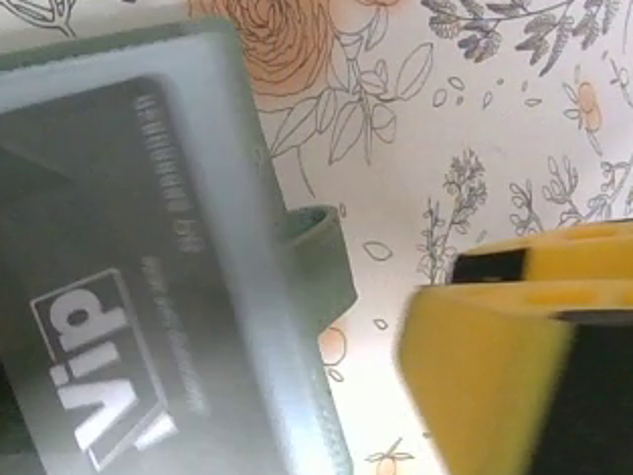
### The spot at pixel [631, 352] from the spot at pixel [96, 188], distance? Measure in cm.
8.5

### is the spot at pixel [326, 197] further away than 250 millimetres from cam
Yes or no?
no

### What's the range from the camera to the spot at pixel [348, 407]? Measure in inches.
7.2

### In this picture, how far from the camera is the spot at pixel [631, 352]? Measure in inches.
3.8

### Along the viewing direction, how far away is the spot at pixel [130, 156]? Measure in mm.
134

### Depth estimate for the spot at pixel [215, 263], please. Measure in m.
0.143

